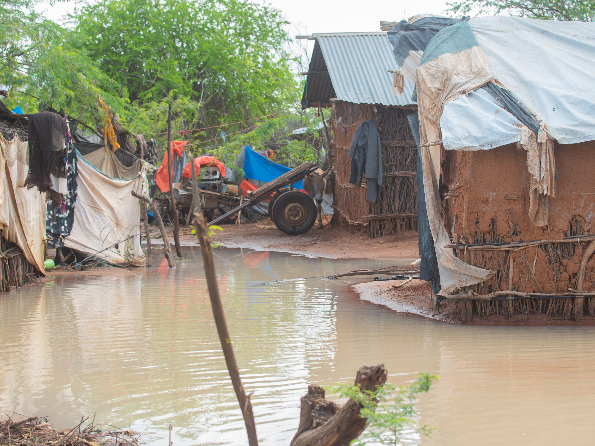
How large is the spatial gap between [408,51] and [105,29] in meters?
22.2

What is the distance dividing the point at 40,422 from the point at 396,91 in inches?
308

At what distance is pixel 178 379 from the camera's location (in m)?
3.95

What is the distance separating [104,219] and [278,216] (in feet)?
17.4

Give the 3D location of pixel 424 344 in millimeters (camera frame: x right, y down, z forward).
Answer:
(1077, 1026, 4769)

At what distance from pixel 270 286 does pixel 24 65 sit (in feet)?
24.1

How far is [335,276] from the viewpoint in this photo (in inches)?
348

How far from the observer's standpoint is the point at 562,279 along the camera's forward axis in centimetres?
539

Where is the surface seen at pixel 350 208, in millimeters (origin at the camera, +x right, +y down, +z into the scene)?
(1280, -357, 13686)

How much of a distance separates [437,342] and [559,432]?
1.92m

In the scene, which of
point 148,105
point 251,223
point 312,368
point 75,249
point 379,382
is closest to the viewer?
point 379,382

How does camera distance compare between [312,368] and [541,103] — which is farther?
[541,103]

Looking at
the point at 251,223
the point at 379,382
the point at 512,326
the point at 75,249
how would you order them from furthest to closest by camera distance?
1. the point at 251,223
2. the point at 75,249
3. the point at 512,326
4. the point at 379,382

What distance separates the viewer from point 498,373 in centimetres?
388

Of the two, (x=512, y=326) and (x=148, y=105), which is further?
(x=148, y=105)

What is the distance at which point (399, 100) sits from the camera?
1236 centimetres

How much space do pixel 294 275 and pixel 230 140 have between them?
53.7 feet

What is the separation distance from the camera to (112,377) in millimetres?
4013

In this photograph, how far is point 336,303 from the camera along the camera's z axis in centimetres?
673

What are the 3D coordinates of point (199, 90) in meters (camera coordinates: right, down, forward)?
(-4.50, -6.09, 26.07)

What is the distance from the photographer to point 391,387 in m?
2.46

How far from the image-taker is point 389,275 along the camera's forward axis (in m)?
8.64

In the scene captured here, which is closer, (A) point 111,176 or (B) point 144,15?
(A) point 111,176
